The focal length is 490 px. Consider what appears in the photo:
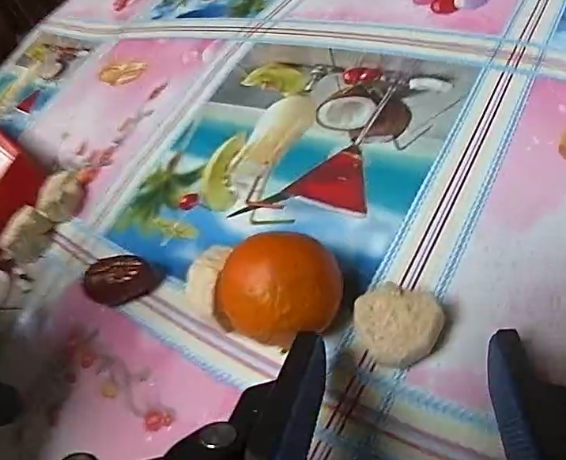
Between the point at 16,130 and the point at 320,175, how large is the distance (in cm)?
26.2

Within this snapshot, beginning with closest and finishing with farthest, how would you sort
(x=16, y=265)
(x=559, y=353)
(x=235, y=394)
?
(x=559, y=353) < (x=235, y=394) < (x=16, y=265)

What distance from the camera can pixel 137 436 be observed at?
0.14 m

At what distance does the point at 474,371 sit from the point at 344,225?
0.06 metres

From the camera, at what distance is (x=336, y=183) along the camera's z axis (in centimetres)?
17.0

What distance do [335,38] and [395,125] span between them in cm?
7.4

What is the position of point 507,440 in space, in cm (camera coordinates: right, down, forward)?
(4.4, 4.5, 8.7)

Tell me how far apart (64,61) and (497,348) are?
37.7cm

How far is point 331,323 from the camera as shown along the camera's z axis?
5.57 inches

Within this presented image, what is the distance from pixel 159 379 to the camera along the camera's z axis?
15.4cm

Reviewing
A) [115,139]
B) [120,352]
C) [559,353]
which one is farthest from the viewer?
[115,139]

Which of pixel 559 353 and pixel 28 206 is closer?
pixel 559 353

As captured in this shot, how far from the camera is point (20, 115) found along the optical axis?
328 mm

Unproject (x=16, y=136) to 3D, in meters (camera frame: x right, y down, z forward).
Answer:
(-0.197, -0.064, 0.311)

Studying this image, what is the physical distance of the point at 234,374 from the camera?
0.14 metres

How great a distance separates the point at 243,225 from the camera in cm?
17.6

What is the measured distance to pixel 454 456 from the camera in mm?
107

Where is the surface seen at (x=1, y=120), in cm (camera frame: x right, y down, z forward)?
(-23.3, -8.3, 34.0)

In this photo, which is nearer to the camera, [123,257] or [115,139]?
[123,257]

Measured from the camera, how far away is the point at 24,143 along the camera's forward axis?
0.30 m

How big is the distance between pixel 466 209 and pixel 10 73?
41.3cm

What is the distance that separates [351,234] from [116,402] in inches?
3.95

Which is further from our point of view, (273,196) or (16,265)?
(16,265)
